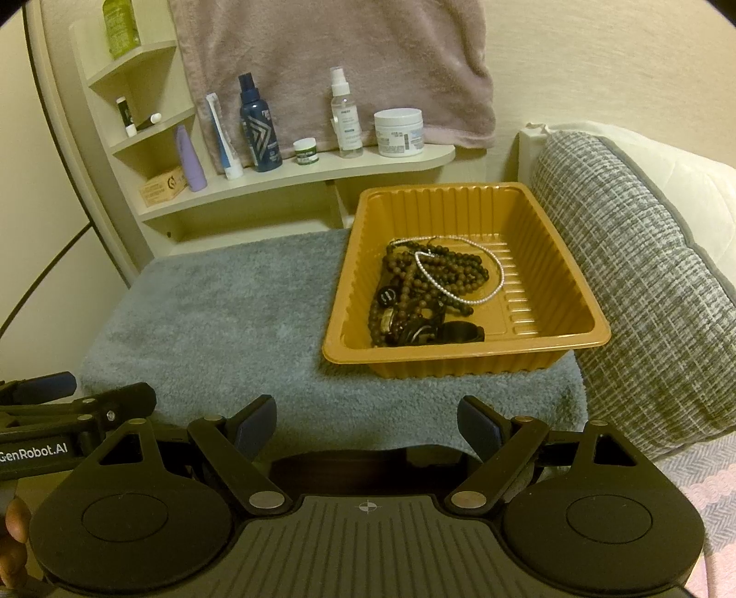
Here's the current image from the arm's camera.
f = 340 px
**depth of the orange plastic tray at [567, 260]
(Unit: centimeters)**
25.6

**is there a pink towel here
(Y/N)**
Y

